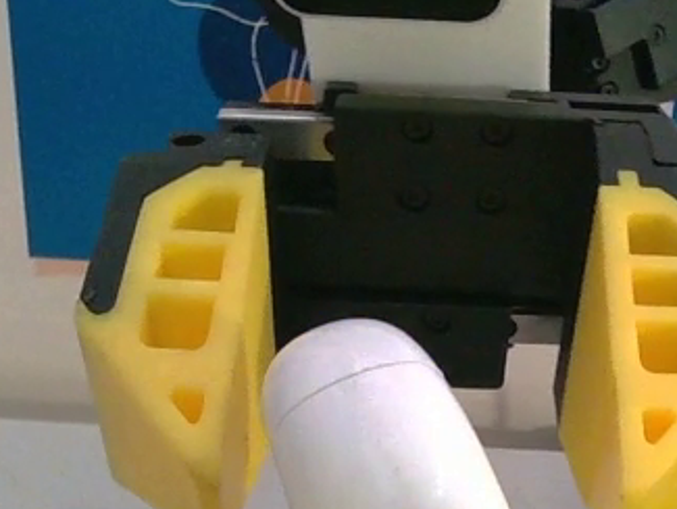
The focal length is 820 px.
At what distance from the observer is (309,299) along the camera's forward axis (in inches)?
7.29

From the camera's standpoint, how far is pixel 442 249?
176 mm

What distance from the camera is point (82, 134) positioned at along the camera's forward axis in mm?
720

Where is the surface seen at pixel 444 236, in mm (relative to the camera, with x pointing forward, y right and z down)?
(175, 23, -4)

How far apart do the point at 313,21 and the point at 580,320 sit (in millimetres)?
80

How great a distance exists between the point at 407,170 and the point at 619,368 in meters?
0.07

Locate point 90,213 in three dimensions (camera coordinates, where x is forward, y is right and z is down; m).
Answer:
(0.733, -0.209, -0.033)

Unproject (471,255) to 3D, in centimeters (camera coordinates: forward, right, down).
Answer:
(17.6, 2.9, 0.0)

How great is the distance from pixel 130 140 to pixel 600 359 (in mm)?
635

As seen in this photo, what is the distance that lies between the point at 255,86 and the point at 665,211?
0.58 metres

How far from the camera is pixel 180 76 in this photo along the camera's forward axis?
2.299ft

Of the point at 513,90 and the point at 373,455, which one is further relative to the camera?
the point at 513,90

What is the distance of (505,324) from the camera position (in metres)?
0.18

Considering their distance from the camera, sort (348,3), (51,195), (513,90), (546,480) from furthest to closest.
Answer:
(51,195), (546,480), (513,90), (348,3)

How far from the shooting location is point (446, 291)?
7.16 inches

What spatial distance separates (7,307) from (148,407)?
0.69 meters

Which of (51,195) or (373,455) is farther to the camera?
(51,195)

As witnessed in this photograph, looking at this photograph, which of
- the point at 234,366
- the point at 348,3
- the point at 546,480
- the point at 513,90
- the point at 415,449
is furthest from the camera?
the point at 546,480

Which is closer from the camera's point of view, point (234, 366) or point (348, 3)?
point (234, 366)

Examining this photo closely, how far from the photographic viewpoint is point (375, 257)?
0.587 ft

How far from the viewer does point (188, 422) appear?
117mm

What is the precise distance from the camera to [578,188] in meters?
0.17
